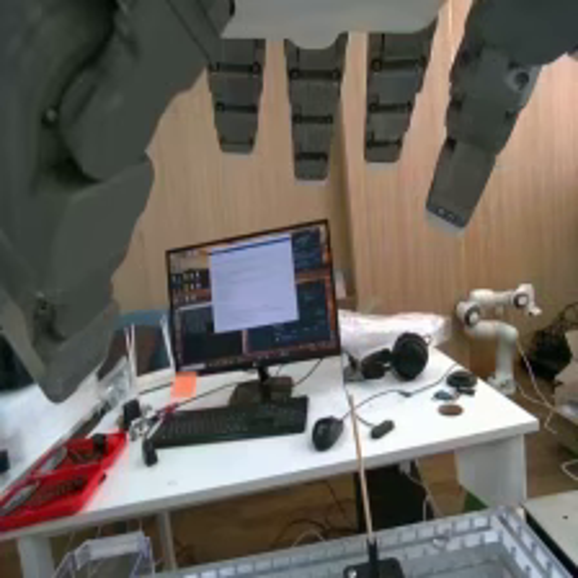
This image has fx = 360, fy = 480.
Along the viewing direction, how far away is the monitor @ (254, 298)? 44.2 inches
So how long's the monitor @ (254, 298)? 20.7 inches
